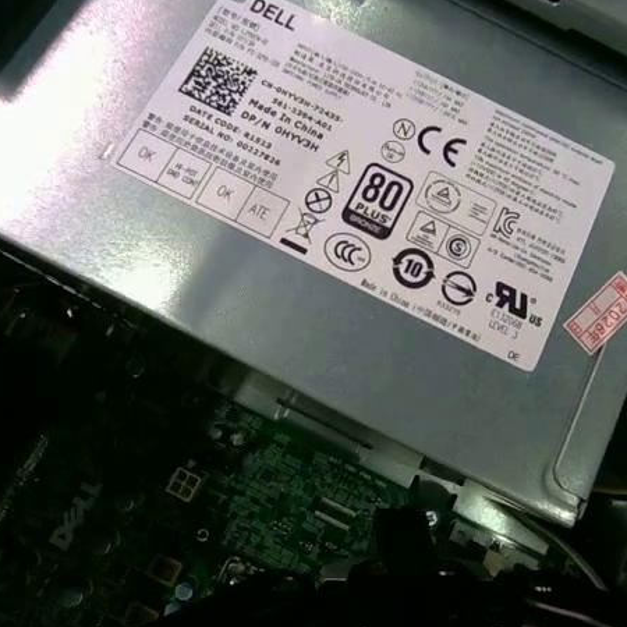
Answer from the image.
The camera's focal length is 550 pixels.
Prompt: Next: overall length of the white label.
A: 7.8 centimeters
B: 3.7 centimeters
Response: A

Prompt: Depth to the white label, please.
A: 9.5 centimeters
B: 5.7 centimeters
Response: A

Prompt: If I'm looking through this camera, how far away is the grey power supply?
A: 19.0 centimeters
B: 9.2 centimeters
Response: B

